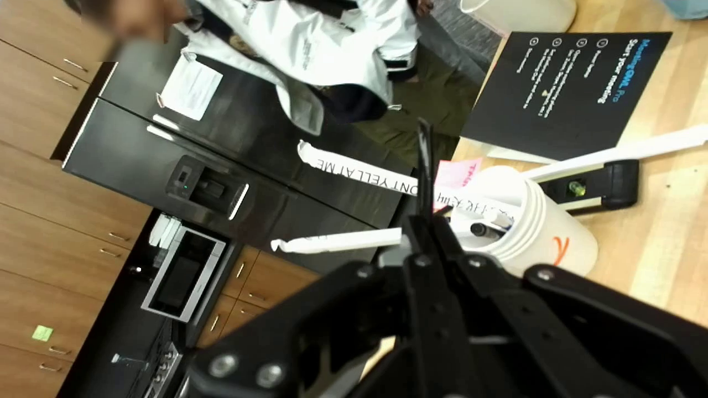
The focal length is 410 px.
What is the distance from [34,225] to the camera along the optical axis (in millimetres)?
2237

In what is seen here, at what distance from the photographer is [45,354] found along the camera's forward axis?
2326 millimetres

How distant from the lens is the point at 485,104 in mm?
533

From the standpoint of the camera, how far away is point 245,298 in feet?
8.269

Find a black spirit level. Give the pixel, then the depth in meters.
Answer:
[594,186], 0.382 meters

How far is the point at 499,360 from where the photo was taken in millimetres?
88

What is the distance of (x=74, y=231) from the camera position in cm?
231.0

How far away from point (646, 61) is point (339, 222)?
214.8cm

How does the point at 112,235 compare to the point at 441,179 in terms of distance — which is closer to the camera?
the point at 441,179

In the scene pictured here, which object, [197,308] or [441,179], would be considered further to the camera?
[197,308]

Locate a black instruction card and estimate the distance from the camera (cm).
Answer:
(569,82), 46.3 cm

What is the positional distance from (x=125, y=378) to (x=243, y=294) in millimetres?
1017

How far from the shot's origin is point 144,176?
2097 millimetres

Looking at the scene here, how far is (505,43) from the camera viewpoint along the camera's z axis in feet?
1.809

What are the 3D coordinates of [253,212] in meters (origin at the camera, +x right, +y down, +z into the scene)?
(-0.575, 0.076, 2.310)

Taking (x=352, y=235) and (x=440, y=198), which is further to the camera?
(x=440, y=198)

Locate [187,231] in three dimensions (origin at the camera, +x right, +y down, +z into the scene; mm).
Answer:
(-1020, 200, 2475)

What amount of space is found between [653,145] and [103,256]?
2.705 metres

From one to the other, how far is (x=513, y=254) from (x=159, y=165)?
2.130m
